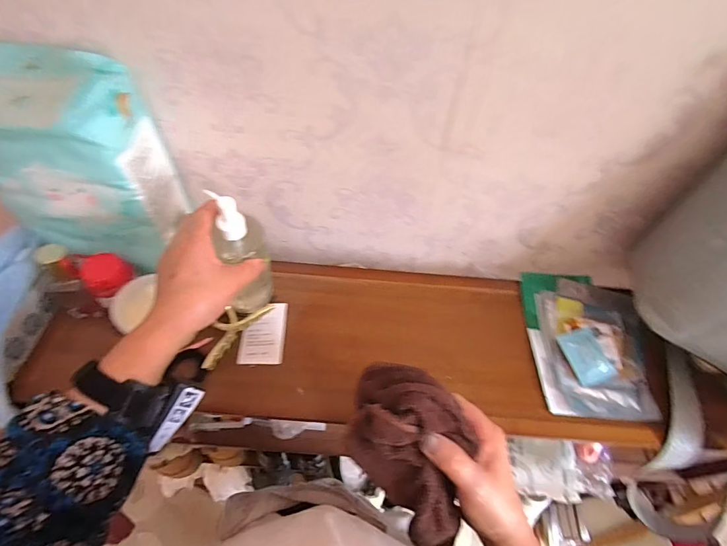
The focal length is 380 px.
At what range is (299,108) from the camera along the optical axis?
1.341 ft

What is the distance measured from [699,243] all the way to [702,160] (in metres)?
0.10

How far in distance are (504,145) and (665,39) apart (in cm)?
15.7

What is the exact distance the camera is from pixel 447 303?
1.795 ft

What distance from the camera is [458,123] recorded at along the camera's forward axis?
1.349 ft

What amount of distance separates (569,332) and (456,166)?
0.27 m

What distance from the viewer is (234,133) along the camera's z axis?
0.44 metres

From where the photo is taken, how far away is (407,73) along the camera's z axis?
37.3cm

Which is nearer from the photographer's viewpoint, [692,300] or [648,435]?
[692,300]

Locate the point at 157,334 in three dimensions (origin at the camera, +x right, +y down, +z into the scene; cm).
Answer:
(-17.9, 5.3, 32.7)

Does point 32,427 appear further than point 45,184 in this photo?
No

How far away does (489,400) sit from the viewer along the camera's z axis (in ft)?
1.53

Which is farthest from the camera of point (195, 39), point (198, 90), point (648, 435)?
point (648, 435)

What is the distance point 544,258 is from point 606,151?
7.51 inches

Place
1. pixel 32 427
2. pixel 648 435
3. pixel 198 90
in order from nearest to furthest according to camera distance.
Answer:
pixel 32 427 < pixel 198 90 < pixel 648 435

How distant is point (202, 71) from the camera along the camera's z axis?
38.6 centimetres

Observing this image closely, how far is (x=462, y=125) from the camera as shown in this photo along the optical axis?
41.3 centimetres

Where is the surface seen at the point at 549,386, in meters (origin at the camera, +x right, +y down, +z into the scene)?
(0.238, 0.145, 0.481)

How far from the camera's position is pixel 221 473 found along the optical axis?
0.84 metres

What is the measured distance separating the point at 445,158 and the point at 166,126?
1.078 ft

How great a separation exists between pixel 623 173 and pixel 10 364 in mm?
775

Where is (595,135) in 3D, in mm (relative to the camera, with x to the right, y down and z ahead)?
(256, -152, 414)

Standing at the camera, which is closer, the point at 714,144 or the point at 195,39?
the point at 195,39
